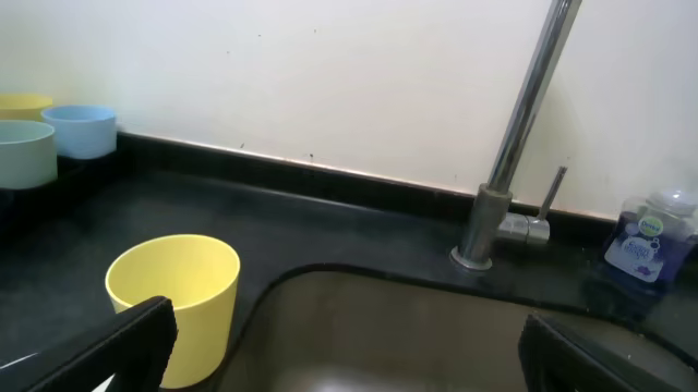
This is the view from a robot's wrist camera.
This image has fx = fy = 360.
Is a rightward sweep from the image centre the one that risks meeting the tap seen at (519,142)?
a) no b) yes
b)
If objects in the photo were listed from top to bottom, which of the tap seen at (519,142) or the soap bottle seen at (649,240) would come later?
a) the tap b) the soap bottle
b)
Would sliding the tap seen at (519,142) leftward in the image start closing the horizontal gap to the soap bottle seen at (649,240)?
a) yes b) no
b)
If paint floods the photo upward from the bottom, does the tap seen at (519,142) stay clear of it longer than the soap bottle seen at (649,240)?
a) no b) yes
b)
